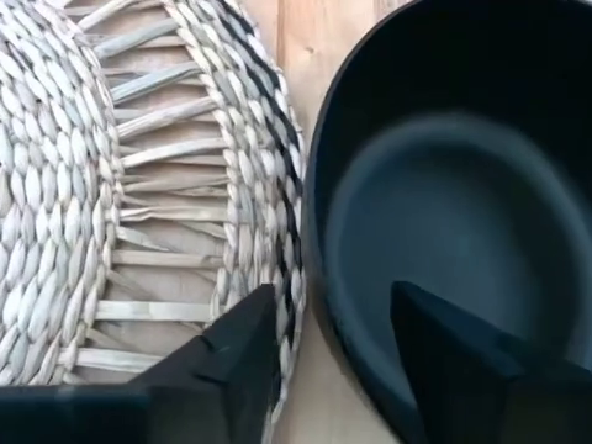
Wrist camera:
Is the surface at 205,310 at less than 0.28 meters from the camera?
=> Yep.
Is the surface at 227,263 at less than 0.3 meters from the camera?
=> Yep.
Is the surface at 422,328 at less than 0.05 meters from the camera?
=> Nope.
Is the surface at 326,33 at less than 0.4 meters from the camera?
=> Yep.
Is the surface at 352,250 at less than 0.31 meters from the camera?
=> Yep.
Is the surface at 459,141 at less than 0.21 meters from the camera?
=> Yep.
